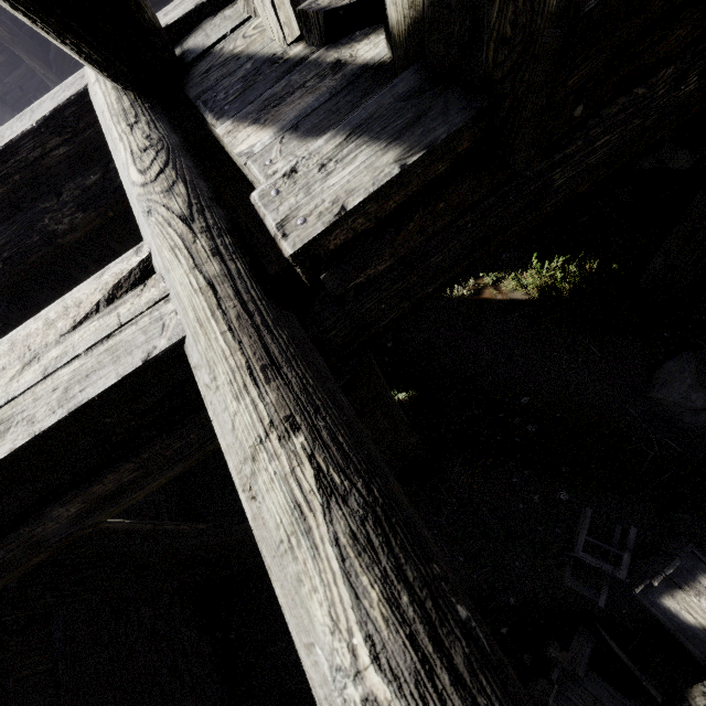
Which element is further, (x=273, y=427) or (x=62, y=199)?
(x=62, y=199)

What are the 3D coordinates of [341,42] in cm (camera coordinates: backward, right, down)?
(-180, -6, -159)

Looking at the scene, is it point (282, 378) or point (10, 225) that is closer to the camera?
point (282, 378)

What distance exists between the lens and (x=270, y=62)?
6.44 ft

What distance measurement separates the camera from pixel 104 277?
149 cm

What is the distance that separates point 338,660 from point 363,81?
2061mm

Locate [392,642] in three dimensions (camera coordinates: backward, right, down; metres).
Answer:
(-0.67, 0.07, 0.55)

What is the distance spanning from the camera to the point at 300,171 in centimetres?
131

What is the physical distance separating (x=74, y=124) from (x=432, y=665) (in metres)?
3.62

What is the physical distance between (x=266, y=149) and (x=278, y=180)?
0.45m

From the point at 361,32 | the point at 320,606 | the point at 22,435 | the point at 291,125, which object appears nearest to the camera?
the point at 320,606

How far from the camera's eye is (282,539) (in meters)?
0.82

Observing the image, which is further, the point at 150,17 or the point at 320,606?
the point at 150,17

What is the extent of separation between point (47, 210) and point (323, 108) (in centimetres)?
258

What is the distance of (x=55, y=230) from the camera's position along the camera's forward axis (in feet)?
9.52

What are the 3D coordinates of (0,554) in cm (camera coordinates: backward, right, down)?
(-164, -164, 93)

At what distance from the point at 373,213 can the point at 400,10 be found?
733 mm

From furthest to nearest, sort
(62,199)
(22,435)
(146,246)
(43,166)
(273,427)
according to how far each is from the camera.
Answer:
(62,199)
(43,166)
(146,246)
(22,435)
(273,427)

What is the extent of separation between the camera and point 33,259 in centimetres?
299

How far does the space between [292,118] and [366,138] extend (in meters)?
0.63

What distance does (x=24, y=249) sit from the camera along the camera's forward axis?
2900 millimetres

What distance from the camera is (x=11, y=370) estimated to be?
1430mm

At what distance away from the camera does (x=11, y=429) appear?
129cm
